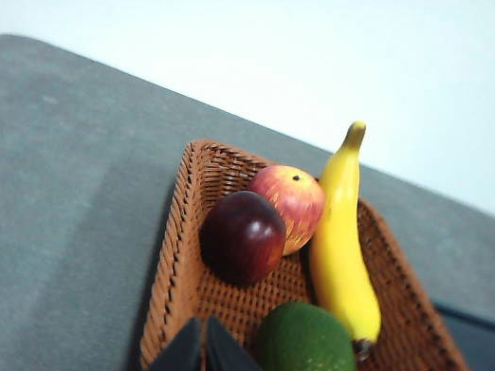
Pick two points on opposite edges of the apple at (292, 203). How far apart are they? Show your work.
Real span ≈ 6.8 cm
Edge pixels: (273, 165), (310, 237)
Span in the image = √((310 − 273)² + (237 − 165)²) = 81 px
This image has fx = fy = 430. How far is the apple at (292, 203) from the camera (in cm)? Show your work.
Distance from the camera = focal length × real span ÷ span in the image = 430 × 6.8 ÷ 81 = 36.1 cm
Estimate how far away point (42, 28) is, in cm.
63.7
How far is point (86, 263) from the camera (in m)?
0.299
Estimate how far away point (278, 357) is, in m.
0.227
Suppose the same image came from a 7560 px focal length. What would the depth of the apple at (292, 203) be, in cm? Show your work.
Distance from the camera = focal length × real span ÷ span in the image = 7560 × 6.8 ÷ 81 = 634.7 cm
